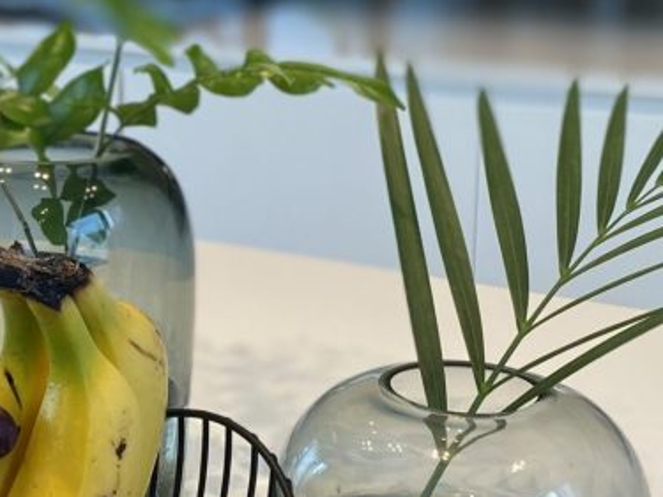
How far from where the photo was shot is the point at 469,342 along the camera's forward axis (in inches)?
24.8

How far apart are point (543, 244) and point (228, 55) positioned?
3.92ft

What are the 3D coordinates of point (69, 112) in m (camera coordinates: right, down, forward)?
(-0.10, -0.05, 0.61)

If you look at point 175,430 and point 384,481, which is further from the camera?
point 175,430

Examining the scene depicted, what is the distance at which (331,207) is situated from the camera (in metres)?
1.12

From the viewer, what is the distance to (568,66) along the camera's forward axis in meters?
2.19

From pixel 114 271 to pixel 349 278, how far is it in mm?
500

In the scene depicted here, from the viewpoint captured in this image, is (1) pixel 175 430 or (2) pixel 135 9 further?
(1) pixel 175 430

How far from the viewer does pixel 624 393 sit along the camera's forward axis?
1.03 metres

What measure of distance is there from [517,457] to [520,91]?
1.45m

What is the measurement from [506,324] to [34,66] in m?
0.26

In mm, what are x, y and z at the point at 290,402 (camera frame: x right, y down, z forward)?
(-25, 94, 966)

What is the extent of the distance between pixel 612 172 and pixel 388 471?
0.53 ft

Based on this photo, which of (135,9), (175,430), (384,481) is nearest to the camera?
(135,9)

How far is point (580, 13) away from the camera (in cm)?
291

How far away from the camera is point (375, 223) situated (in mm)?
1110

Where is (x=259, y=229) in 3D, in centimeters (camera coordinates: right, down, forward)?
(-5, -1, 116)

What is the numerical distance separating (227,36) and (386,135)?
1.96 m

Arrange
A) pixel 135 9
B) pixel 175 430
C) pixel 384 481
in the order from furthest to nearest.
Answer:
1. pixel 175 430
2. pixel 384 481
3. pixel 135 9

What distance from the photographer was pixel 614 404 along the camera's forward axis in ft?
3.33

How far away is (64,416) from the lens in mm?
592

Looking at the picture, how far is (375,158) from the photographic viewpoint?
105 cm
